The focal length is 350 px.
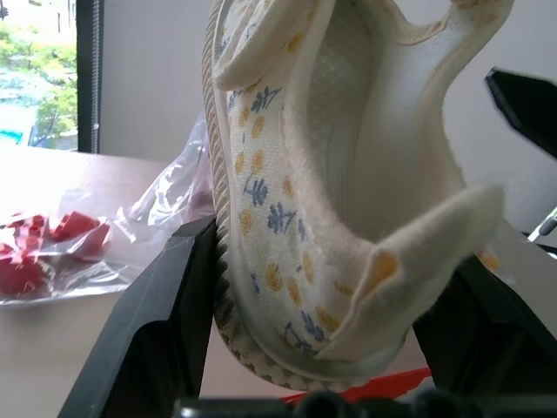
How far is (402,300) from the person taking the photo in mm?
61

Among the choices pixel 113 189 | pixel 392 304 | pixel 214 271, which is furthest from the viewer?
pixel 113 189

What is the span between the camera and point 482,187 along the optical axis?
0.062 m

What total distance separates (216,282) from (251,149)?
33 millimetres

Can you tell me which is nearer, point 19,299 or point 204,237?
point 204,237

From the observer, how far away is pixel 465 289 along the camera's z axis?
0.231ft

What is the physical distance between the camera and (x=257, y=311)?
70mm

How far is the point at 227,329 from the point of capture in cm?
7.7

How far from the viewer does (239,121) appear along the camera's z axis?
8.1 cm

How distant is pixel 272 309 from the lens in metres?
0.067

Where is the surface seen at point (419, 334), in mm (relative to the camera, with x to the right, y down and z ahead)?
(34, 30, 82)

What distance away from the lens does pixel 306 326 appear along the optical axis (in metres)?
0.062

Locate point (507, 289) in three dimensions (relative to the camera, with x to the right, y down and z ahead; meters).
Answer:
(0.047, 0.016, 0.069)

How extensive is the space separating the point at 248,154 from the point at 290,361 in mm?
43

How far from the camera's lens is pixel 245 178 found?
73 millimetres

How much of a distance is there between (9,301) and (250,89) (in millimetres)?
269

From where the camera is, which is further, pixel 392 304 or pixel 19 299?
pixel 19 299

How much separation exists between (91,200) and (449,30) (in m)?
0.358

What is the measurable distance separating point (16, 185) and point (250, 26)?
37.7 centimetres

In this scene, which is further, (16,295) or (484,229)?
(16,295)

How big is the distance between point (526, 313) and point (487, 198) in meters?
0.024

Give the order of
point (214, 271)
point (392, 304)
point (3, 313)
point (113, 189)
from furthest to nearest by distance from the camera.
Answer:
point (113, 189)
point (3, 313)
point (214, 271)
point (392, 304)

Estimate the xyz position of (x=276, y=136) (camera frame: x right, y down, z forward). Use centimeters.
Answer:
(0.0, -1.5, 6.9)
